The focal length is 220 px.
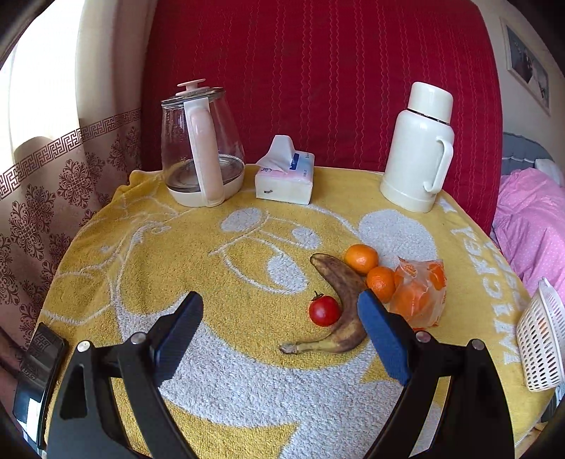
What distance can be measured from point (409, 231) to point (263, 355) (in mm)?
281

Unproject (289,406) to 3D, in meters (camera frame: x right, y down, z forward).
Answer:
(0.007, 0.139, 0.133)

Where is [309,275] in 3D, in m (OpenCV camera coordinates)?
(0.033, 0.048, 0.243)

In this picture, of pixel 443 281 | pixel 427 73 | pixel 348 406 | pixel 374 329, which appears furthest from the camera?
pixel 427 73

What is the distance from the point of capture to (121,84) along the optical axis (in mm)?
483

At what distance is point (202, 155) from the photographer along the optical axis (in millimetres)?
246

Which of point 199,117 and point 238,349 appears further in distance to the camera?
point 199,117

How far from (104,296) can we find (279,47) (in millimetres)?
855

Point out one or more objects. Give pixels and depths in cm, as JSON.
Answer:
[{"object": "small red tomato", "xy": [324, 310], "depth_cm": 18.6}, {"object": "brown-spotted overripe banana", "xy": [352, 300], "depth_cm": 19.0}, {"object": "yellow terry towel", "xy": [211, 268], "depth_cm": 24.2}, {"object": "orange plastic packet", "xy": [418, 293], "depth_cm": 15.7}]

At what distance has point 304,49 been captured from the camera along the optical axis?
568 mm

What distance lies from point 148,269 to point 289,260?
17.7 centimetres

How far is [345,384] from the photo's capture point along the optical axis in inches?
5.77

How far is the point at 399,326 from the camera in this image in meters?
0.075

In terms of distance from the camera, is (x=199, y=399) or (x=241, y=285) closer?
(x=199, y=399)

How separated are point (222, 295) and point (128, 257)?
14.2 cm

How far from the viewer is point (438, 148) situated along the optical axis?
0.899 feet

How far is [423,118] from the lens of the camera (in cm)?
27.2

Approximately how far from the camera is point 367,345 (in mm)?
175
